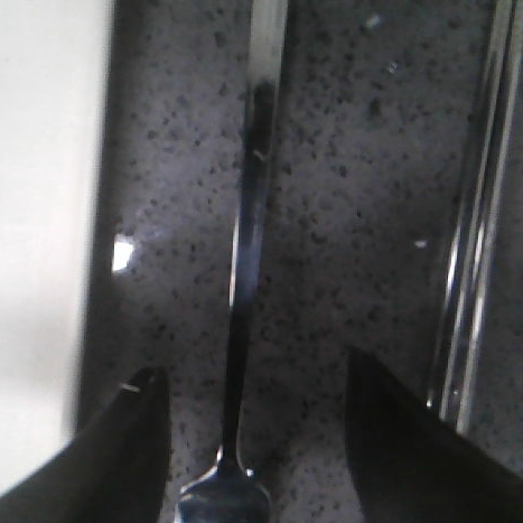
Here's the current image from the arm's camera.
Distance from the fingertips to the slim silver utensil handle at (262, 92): 7 cm.
